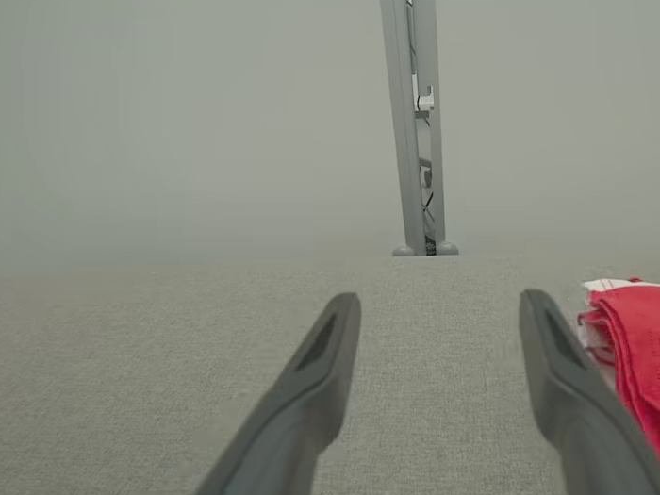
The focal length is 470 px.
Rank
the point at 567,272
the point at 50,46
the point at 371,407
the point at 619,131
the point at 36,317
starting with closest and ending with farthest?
1. the point at 371,407
2. the point at 567,272
3. the point at 36,317
4. the point at 619,131
5. the point at 50,46

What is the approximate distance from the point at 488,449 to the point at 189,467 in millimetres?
177

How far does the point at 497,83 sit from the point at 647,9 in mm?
225

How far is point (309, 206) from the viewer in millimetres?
819

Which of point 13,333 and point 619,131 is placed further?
point 619,131

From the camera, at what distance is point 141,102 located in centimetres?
80.1

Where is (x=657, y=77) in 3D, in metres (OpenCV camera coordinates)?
(0.471, -0.252, 0.599)

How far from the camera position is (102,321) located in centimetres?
46.9

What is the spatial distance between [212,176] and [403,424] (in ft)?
2.092

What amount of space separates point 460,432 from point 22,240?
948mm

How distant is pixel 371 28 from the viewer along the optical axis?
67.7 centimetres

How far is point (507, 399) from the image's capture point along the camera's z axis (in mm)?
284

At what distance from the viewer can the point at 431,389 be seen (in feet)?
1.001

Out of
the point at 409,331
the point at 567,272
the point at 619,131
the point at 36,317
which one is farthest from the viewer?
the point at 619,131

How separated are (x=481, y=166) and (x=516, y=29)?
205 millimetres

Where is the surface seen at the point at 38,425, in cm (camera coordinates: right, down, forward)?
(-19.2, 12.0, 34.9)

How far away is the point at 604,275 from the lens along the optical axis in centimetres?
40.5

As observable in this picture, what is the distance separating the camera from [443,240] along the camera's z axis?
0.808 meters

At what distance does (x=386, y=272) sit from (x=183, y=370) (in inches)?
8.07

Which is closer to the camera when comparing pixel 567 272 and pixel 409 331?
pixel 409 331

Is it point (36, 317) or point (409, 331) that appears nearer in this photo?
point (409, 331)

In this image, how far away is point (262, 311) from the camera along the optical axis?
1.427ft

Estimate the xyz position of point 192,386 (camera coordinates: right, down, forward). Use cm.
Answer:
(-9.6, 9.9, 35.5)
